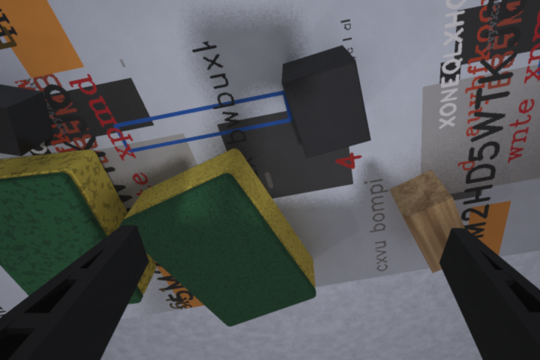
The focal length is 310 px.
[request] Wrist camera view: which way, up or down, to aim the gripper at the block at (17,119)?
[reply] Looks like up.
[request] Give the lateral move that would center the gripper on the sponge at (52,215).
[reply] Should be 5.4 inches to the left.
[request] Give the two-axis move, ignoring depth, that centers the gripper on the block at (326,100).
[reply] I'd say 0.5 inches to the right and 1.1 inches up.
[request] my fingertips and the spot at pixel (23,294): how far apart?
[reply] 11.2 inches in a straight line.
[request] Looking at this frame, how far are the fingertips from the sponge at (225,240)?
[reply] About 3.8 inches.
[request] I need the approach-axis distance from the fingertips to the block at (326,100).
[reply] 2.5 inches more.
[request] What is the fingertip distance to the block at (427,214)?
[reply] 4.6 inches, roughly.
